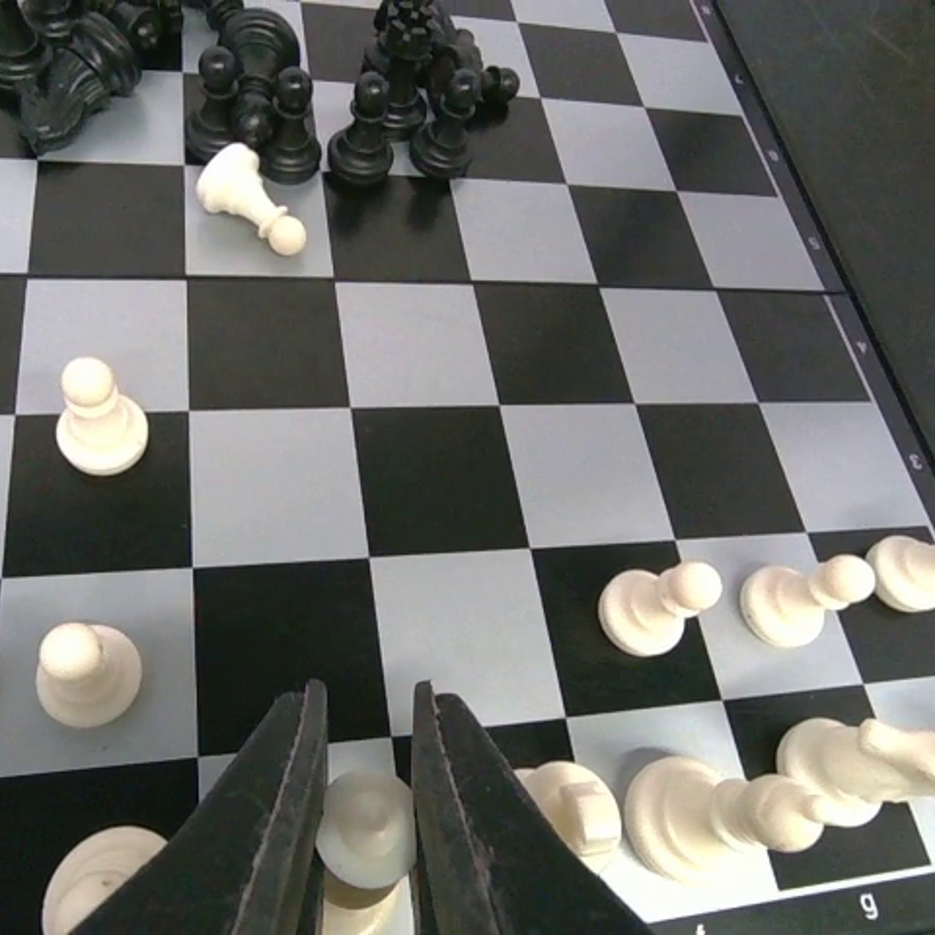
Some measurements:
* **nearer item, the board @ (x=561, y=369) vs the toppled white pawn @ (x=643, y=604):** The toppled white pawn
